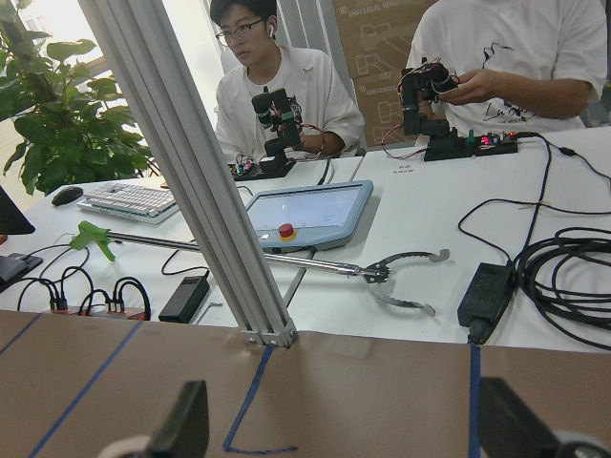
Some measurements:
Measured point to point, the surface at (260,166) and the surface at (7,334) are 26.9 in apart.
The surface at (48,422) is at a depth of 22.0 in.
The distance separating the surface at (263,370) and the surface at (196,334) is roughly 5.5 in.
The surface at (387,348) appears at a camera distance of 20.0 in.
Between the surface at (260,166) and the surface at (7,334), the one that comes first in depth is the surface at (7,334).
